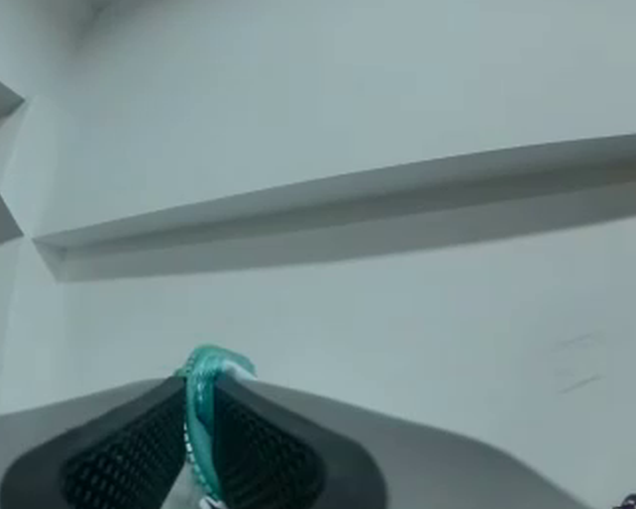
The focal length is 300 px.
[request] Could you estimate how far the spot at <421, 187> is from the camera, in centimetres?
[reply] 79.8
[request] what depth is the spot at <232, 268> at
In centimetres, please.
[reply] 83.0
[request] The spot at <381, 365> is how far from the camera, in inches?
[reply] 28.5
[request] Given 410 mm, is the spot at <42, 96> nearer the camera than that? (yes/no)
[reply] No
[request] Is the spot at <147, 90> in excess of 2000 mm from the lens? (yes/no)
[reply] No
